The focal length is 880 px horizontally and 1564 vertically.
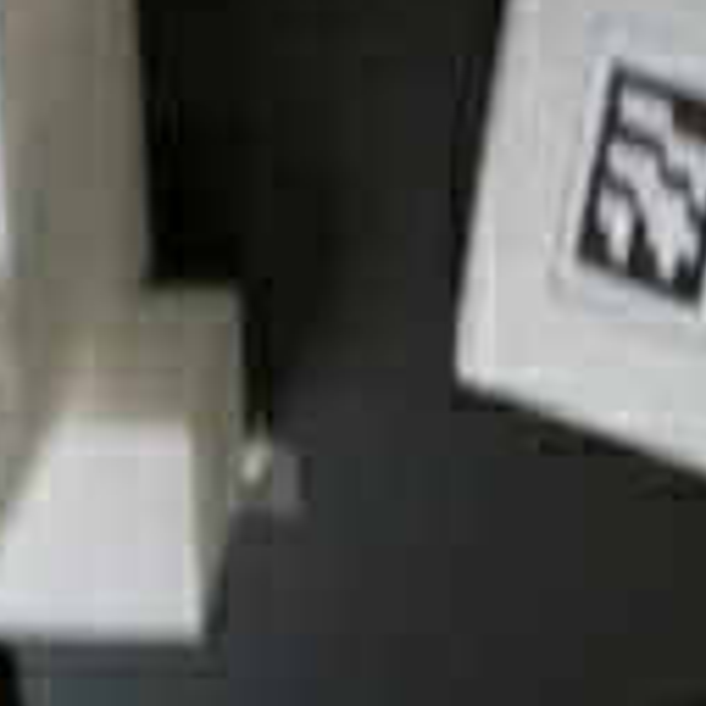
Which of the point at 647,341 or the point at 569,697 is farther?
the point at 569,697

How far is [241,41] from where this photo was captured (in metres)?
0.144

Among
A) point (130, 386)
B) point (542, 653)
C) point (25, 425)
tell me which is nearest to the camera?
point (25, 425)

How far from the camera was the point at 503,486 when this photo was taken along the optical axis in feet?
0.518

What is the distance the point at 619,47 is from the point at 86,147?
77mm

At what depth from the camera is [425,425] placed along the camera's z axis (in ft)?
0.514

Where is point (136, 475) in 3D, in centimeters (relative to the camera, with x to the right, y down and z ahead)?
(-3.1, 1.0, 12.9)

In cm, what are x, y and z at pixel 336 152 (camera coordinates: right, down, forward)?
(-0.3, -1.9, 14.6)

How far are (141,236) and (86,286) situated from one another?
23 millimetres

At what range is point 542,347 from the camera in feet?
0.446

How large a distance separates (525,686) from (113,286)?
0.283 ft

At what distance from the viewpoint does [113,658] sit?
0.575 feet

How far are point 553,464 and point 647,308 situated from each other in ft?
0.097

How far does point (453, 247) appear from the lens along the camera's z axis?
0.148m

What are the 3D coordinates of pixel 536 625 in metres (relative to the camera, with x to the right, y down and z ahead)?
(0.034, 0.029, 0.164)

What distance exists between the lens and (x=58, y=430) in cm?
12.9

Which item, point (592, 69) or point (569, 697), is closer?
point (592, 69)

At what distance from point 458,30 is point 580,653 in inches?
2.80

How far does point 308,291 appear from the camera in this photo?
0.501 feet

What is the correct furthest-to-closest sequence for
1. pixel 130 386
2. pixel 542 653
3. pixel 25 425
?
pixel 542 653 → pixel 130 386 → pixel 25 425

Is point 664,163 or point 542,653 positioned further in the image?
point 542,653

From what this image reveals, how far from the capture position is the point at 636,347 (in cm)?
13.4
